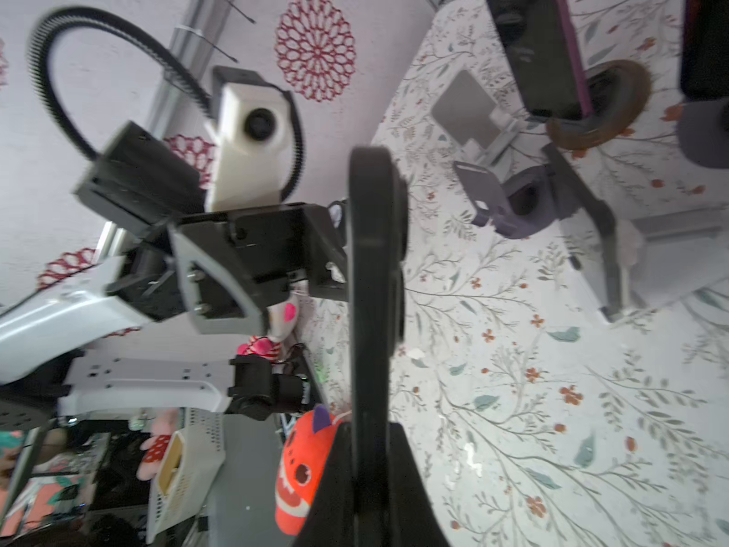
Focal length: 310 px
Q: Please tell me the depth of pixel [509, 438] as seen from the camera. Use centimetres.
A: 30.2 cm.
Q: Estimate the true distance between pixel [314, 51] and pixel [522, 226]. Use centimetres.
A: 54.4 cm.
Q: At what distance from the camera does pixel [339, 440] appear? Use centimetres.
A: 8.4 cm.
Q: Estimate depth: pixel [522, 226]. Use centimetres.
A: 34.7 cm.
